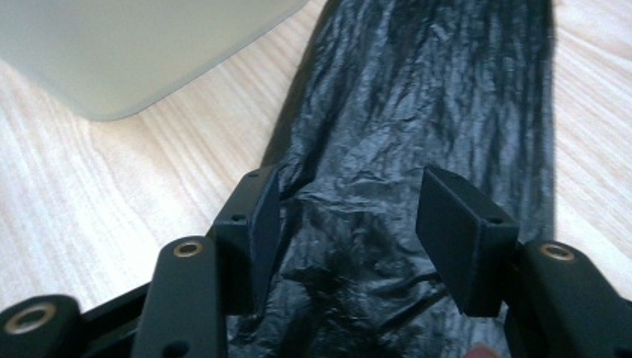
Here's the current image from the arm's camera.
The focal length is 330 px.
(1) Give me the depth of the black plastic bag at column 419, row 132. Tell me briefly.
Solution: 14.2 centimetres or so.
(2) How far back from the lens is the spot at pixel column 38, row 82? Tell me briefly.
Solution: About 15.2 centimetres.
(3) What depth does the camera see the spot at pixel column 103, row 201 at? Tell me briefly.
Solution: 13.1 centimetres from the camera.
